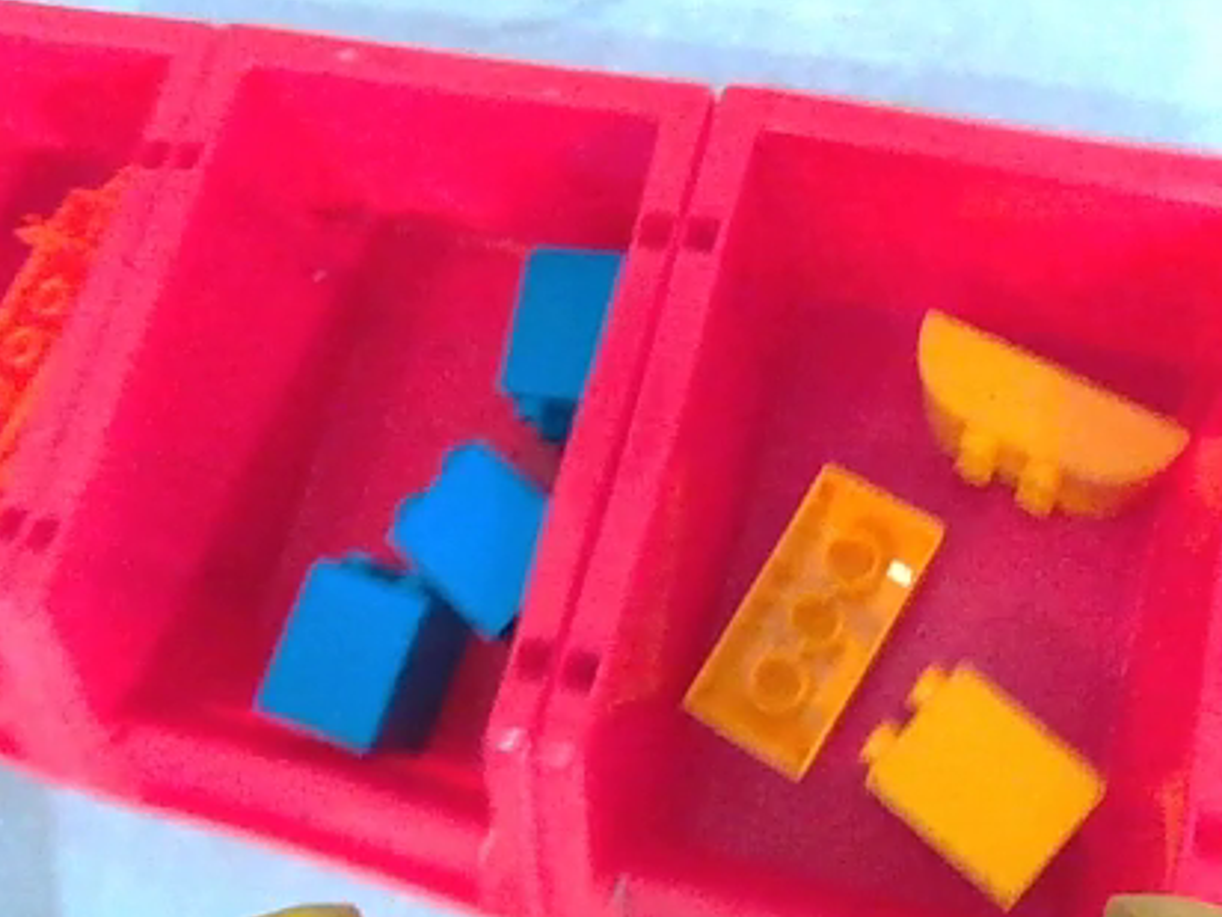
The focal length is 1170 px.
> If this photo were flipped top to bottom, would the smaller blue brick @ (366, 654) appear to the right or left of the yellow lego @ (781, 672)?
left
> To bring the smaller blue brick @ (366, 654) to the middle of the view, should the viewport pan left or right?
left
